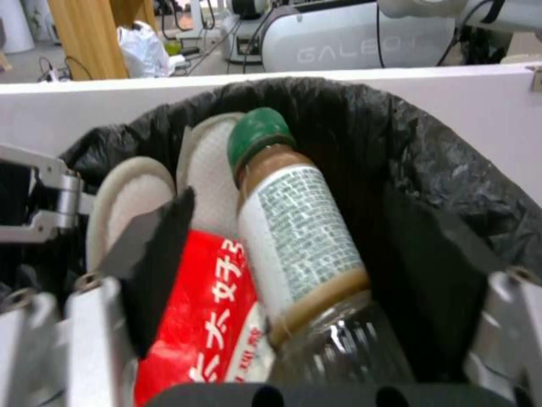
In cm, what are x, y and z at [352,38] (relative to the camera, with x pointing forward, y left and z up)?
(66.6, -20.0, 30.6)

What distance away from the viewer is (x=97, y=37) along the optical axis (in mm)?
1632

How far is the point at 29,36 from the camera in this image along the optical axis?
263.1 cm

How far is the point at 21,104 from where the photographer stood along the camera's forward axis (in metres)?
0.29

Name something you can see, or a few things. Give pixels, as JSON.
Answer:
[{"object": "green-capped bottle", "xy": [294, 220]}]

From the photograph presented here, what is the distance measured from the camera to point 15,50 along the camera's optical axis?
2.58 meters

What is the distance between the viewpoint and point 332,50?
0.68m

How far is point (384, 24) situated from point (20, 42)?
336.4 cm

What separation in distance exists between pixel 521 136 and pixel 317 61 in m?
0.49

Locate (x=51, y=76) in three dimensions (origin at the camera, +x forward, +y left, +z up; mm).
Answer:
(1914, 1544, 683)

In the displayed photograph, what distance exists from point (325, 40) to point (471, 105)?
1.535ft

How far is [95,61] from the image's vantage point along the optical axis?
5.570 ft

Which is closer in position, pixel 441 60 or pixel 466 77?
pixel 466 77

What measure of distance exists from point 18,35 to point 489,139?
3620 mm

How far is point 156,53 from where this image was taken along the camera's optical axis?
1808mm

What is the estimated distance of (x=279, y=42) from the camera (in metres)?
0.69

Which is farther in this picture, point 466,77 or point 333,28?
point 333,28

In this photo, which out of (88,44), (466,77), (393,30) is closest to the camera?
(466,77)
